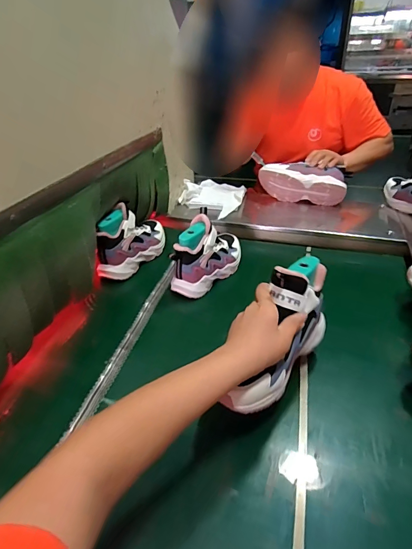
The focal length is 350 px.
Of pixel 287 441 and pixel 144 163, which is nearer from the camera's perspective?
pixel 287 441

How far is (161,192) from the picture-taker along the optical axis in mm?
936

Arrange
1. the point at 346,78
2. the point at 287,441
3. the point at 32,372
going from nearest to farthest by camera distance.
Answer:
the point at 287,441, the point at 32,372, the point at 346,78

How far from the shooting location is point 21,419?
1.664ft

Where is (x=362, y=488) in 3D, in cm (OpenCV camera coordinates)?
(18.8, 25.7, 42.1)

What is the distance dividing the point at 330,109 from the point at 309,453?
3.348 ft

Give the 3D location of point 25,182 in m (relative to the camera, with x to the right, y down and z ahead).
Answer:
(-0.356, -0.182, 0.691)

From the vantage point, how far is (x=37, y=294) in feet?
1.749

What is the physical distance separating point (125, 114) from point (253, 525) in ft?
2.669

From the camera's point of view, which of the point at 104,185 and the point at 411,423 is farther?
the point at 104,185

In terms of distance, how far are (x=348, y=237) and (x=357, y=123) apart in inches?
17.57

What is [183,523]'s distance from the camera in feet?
1.279

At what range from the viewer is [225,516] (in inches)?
15.67

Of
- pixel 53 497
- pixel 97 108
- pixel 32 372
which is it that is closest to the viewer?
pixel 53 497

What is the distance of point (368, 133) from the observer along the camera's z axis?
112.3 centimetres

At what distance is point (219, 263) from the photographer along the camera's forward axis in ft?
2.513

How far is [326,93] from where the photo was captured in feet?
3.572

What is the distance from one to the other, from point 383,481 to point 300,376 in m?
0.174

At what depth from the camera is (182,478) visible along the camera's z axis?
0.430 metres

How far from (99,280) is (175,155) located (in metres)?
0.434

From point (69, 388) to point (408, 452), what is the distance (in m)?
0.492

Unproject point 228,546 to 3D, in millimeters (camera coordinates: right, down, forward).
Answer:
(25, 291, 375)
